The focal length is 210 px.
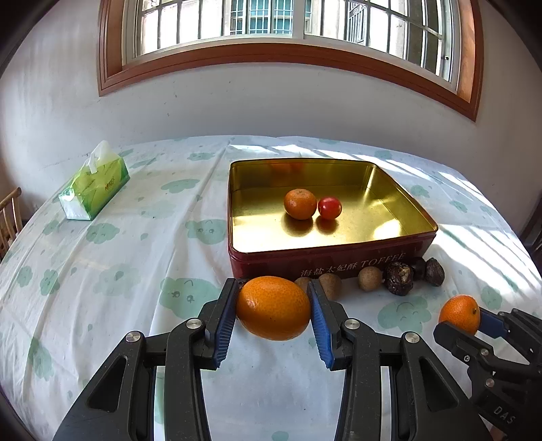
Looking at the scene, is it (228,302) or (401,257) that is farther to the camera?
(401,257)

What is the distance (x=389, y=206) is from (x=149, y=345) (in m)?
0.333

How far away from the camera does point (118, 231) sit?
0.236 metres

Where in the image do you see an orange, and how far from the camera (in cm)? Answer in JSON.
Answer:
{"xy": [272, 308], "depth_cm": 9.7}

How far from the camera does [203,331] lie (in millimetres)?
75

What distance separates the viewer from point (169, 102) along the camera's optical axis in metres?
0.552

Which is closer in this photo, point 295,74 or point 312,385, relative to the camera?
point 312,385

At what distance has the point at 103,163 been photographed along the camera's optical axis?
27.2cm

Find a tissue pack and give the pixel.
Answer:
(92, 185)

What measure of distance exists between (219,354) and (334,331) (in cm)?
4.7

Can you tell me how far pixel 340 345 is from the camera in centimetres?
7.0

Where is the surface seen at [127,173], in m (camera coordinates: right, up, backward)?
(-0.292, 0.114, -0.334)

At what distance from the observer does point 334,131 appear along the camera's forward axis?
612 mm

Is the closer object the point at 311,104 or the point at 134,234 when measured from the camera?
the point at 134,234

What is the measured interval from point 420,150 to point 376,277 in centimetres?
73.1

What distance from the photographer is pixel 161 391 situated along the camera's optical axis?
10.7cm

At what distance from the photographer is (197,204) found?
0.284 m

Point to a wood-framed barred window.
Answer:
[288, 30]

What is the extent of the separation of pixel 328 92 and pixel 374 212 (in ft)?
1.534

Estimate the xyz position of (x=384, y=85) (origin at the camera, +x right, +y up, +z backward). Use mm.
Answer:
(362, 468, -483)
